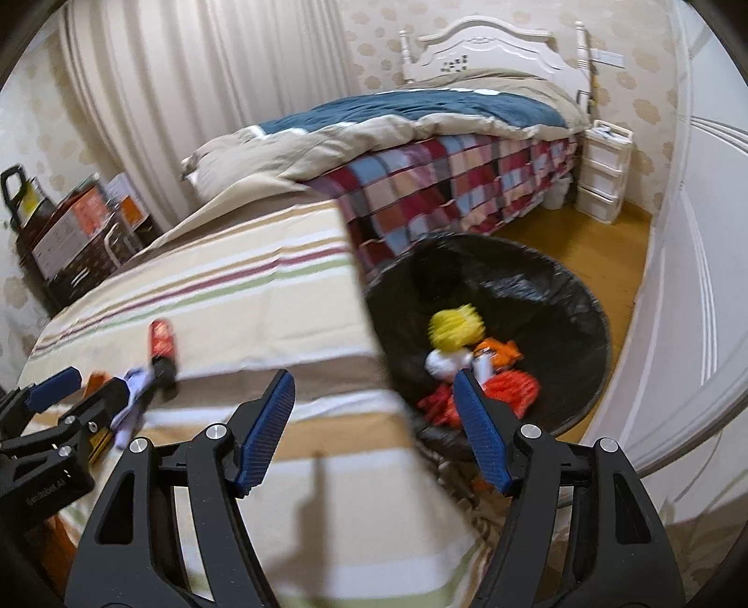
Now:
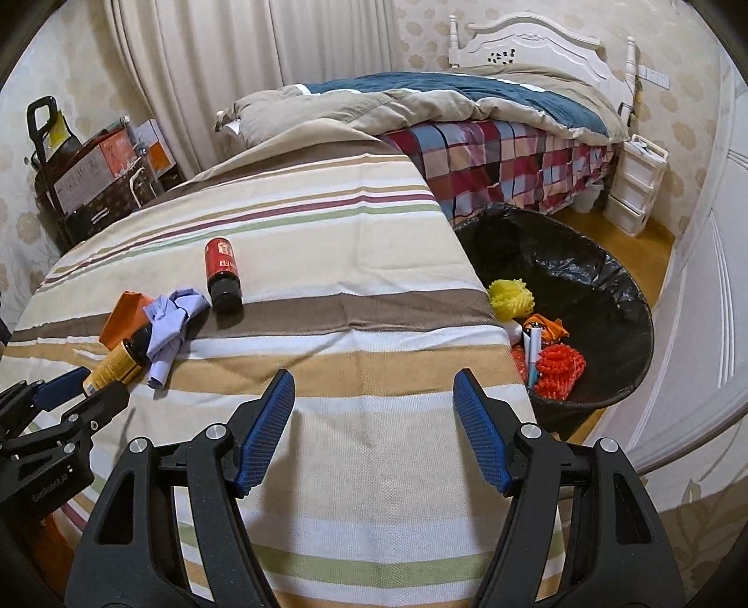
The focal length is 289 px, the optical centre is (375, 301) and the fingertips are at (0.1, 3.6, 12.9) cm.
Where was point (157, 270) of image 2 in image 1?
[120, 345]
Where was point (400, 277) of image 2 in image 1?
[294, 348]
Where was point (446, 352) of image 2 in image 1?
[322, 423]
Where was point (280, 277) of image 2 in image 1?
[205, 353]
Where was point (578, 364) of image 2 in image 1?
[527, 390]
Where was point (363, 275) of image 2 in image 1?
[265, 348]
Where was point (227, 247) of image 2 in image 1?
[164, 328]
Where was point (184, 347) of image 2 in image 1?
[140, 418]
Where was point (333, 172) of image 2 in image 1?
[261, 232]
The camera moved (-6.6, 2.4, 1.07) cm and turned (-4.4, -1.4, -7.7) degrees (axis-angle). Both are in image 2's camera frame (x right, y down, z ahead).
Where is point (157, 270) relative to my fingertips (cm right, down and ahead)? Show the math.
Match in image 1: (120, 345)
Lens distortion: too large to triangulate
Depth by eye ≈ 21.9 cm
Right of the camera ≈ -21.0 cm
Down from the camera ≈ -3.1 cm
From the fingertips = (right, down, depth) - fingertips = (-21.0, -3.1, 21.9) - (0.1, 3.6, 12.9) = (-21.1, -6.7, 9.0) cm
Is that point where the fingertips would close? no
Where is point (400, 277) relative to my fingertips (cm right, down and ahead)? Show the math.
Match in image 1: (294, 348)
Lens distortion: small
With the camera's turn undone = (294, 348) rotated by (4.4, 1.4, 7.7) degrees = (298, 315)
Parallax in x = 298 - 400 = -102 px
Pixels from centre = 298 - 375 = -77 px
Depth = (focal length · move right - pixels from centre · move ahead) / parallax = (289 · (-6.6) - (-77) · 1.07) / (-102) = (-1907.4 - (-82.39)) / (-102) = -1825.01 / (-102) = 17.9 cm
Right of the camera = (x - centre x) · depth / focal length = (400 - 375) · 17.9 / 289 = 1.5 cm
Down from the camera = (y - centre y) · depth / focal length = (277 - 301) · 17.9 / 289 = -1.5 cm
From the fingertips = (right, down, depth) - fingertips = (1.5, -1.5, 17.9) - (0.1, 3.6, 12.9) = (1.4, -5.1, 5.0) cm
Is that point where the fingertips would close? no
